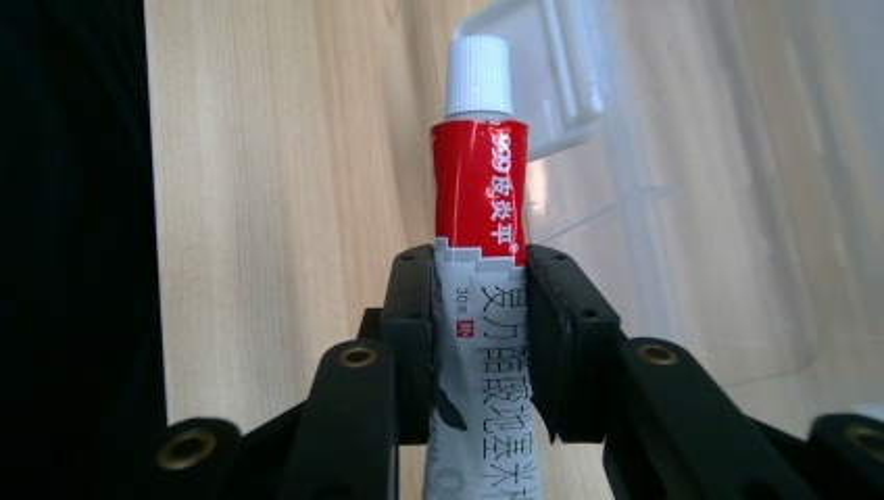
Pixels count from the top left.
[INFO] the ribbed white screw cap width: 1.3cm
[INFO] the tube seen at [482, 465] distance from the ribbed white screw cap seen at [480, 94]: 7.7cm
[INFO] depth of the tube: 9.3cm
[INFO] the ribbed white screw cap range from camera: 9.5cm
